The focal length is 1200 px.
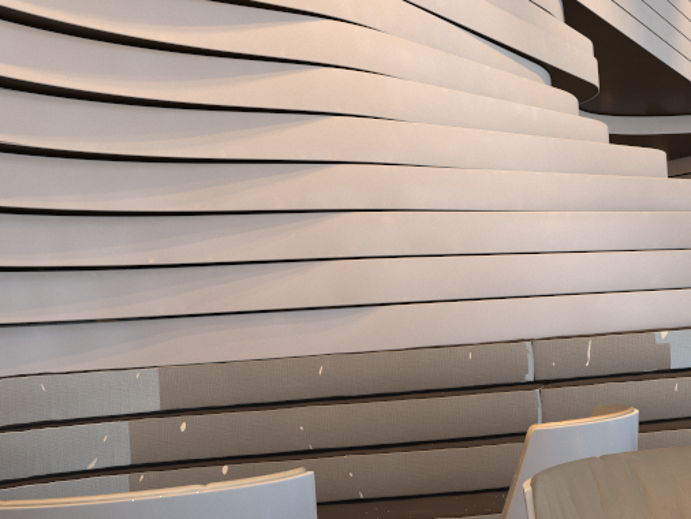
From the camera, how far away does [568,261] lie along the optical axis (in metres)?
5.00

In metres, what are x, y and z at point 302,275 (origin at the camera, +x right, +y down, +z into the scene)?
(-0.16, 0.06, 4.48)

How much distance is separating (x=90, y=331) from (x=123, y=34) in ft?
3.44

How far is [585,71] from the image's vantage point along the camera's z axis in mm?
6906

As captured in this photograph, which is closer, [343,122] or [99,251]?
[99,251]

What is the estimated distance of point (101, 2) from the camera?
3889 mm

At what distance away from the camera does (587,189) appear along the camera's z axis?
5.30m

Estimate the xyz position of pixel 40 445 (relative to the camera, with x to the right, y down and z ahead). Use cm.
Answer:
(-103, 63, 412)

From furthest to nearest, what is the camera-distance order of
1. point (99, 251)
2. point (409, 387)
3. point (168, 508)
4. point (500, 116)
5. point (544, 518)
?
point (500, 116) > point (409, 387) > point (99, 251) > point (168, 508) > point (544, 518)

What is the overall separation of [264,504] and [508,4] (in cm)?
467

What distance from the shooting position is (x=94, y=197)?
4.10 m

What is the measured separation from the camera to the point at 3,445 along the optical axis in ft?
13.2

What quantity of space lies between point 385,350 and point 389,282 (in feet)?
0.86

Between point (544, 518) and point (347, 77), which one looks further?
point (347, 77)

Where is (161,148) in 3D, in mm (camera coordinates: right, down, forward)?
(-627, -380, 4186)

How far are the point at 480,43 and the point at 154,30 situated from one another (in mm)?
2089

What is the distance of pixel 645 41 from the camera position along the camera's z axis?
8.62 m

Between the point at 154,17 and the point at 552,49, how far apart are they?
3.00 meters

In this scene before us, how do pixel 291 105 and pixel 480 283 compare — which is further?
pixel 480 283

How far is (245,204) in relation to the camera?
14.3ft

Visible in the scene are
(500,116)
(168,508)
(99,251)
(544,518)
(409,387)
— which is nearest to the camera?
(544,518)

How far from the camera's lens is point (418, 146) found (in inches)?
188

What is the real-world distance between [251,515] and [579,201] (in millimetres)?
3634
